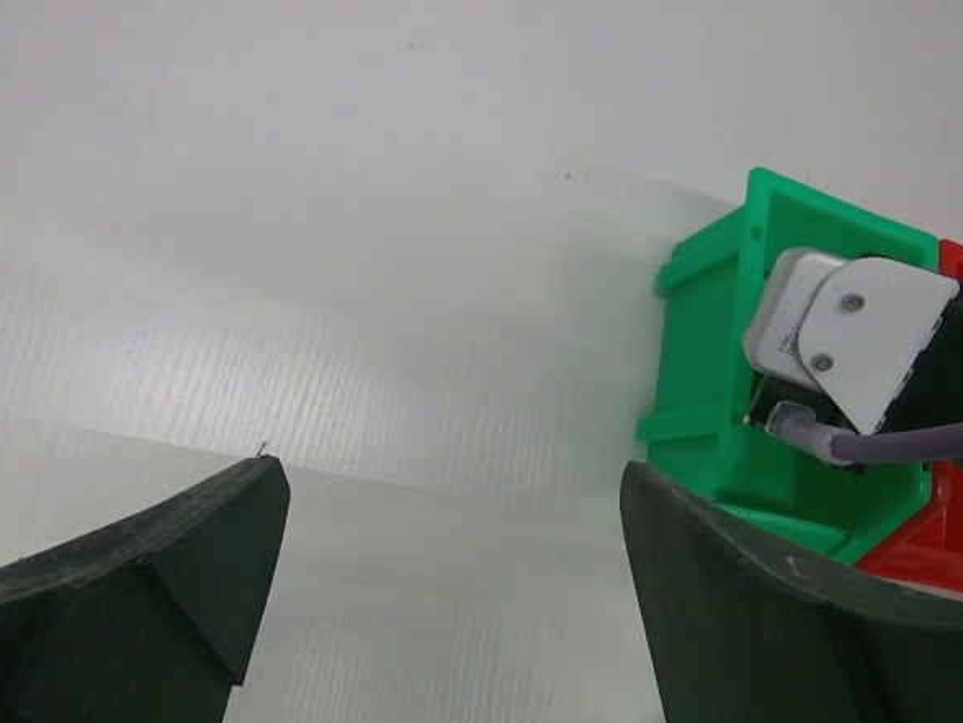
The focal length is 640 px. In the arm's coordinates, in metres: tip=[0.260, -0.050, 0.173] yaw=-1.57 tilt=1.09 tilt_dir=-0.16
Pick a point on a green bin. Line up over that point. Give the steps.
Green bin: at (834, 511)
Spot straight below the gripper: (361, 488)
Error right in the picture: about 0.248 m
Error up in the picture: about -0.008 m
Picture right, in the arm's axes = (cos(yaw), sin(yaw)) = (cos(-1.57), sin(-1.57)) = (0.001, -1.000)
Picture up, in the arm's axes = (-sin(yaw), cos(yaw)) = (1.000, 0.001)
Move = error right * picture right + error up * picture up = 0.248 * (0.001, -1.000) + (-0.008) * (1.000, 0.001) = (-0.008, -0.248) m
Target = tip + move = (0.260, -0.050) + (-0.008, -0.248) = (0.252, -0.298) m
Distance to move = sqrt((-0.008)^2 + (-0.248)^2) = 0.248 m
Lined up to begin with (within 0.02 m)? 0.248 >= 0.02, so no
